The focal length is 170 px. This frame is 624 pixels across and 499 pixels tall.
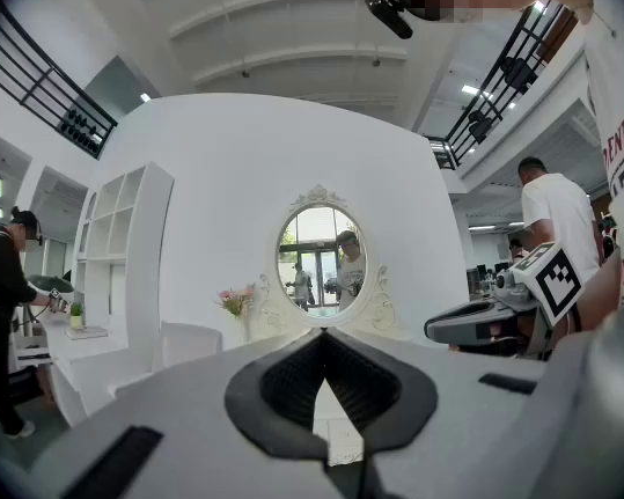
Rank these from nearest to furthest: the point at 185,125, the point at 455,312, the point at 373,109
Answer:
the point at 455,312 → the point at 185,125 → the point at 373,109

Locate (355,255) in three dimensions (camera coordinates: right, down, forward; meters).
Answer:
(0.228, 0.031, 0.887)

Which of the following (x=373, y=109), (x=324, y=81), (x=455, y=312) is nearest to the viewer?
(x=455, y=312)

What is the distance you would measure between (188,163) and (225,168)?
1.273 ft

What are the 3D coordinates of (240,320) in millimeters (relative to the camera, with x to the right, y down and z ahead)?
(-346, 341, 784)

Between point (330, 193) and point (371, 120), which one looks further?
point (371, 120)

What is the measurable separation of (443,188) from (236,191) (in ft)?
4.297

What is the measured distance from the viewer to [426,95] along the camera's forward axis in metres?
2.308

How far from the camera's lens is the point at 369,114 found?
315.9 cm

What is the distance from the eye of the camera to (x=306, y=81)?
2428 millimetres

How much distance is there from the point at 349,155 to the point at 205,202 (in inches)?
37.78

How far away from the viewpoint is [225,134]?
3.716ft

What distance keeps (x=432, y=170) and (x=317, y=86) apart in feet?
10.136

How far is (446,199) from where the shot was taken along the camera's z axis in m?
0.893

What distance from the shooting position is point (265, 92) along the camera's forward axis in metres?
2.546

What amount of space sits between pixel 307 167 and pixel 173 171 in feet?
3.576

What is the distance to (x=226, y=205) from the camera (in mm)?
997

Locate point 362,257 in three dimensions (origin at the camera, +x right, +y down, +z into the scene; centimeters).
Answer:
(26.3, 4.3, 88.1)

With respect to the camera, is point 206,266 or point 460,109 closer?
point 206,266

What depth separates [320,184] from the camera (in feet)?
3.103

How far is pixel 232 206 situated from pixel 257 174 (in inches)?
10.03

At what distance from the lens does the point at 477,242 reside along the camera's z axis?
12.059 feet

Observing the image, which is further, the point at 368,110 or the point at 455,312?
the point at 368,110
